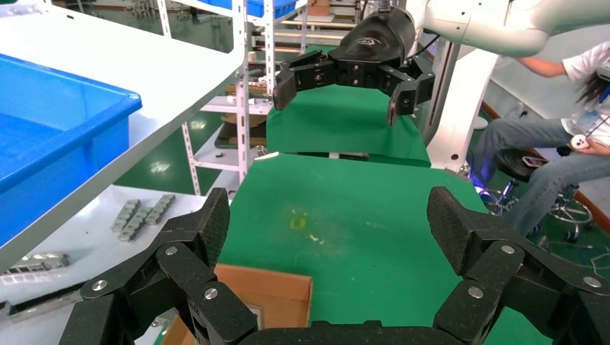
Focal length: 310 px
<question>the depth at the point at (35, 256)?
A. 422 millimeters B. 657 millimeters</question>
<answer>B</answer>
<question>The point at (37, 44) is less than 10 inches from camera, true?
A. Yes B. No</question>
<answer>B</answer>
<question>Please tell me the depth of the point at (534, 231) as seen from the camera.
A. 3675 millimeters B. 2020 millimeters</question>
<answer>B</answer>
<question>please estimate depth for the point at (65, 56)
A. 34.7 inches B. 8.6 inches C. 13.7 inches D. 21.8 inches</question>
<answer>D</answer>
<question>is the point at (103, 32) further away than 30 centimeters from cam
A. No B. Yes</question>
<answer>B</answer>
